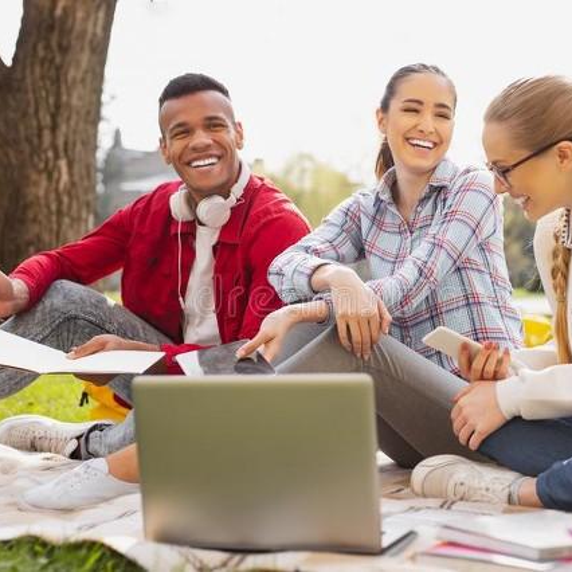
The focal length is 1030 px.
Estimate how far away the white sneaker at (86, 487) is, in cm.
256.1
